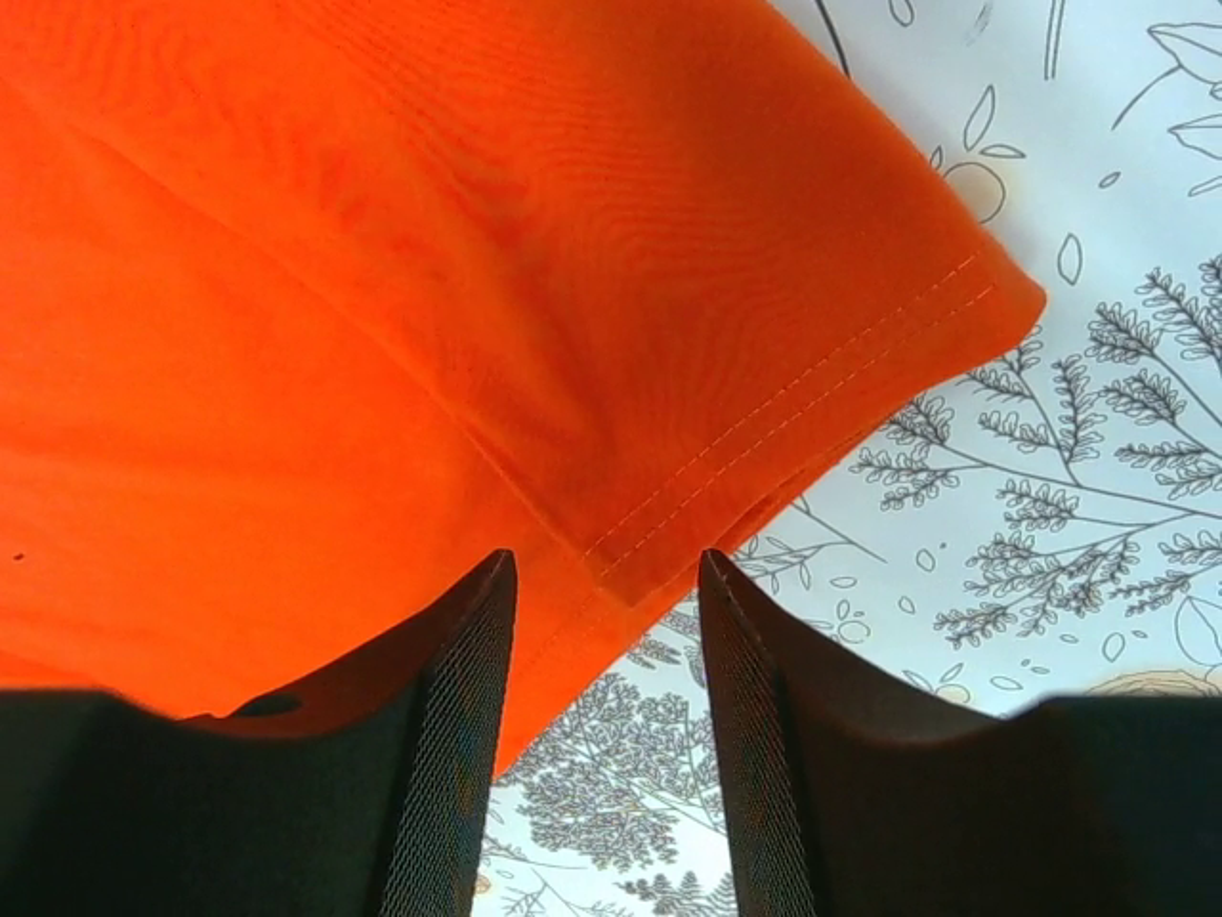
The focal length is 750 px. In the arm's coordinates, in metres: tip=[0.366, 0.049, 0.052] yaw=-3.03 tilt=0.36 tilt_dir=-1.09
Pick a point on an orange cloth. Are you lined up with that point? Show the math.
Orange cloth: pixel (388, 291)
Spot straight below the gripper: (621, 495)
Error right in the picture: about -0.050 m
Error up in the picture: about 0.044 m
Picture right, in the arm's axes = (cos(yaw), sin(yaw)) = (cos(-3.03), sin(-3.03)) = (-0.994, -0.111)
Picture up, in the arm's axes = (-sin(yaw), cos(yaw)) = (0.111, -0.994)
Move = error right * picture right + error up * picture up = -0.050 * (-0.994, -0.111) + 0.044 * (0.111, -0.994) = (0.055, -0.038) m
Target = tip + move = (0.366, 0.049) + (0.055, -0.038) = (0.421, 0.011) m
Length of the move = sqrt(0.055^2 + (-0.038)^2) = 0.067 m
Lined up (within 0.02 m)? 0.067 >= 0.02, so no
